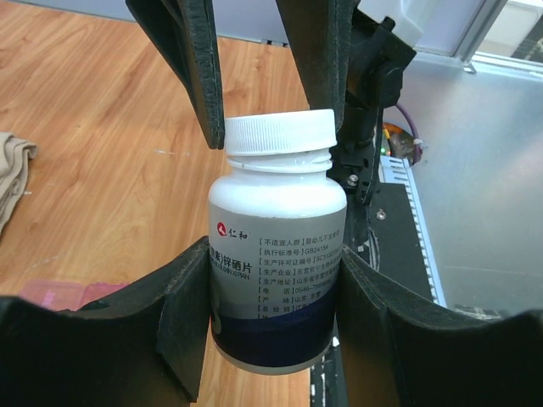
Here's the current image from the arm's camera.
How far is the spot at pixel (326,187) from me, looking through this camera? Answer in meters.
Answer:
0.108
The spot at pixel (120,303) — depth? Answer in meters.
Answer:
0.074
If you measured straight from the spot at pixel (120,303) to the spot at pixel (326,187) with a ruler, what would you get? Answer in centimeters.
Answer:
6.8
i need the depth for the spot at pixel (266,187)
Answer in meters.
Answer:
0.103
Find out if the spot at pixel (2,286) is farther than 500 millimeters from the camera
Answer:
No.
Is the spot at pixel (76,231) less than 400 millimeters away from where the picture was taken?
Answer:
Yes.
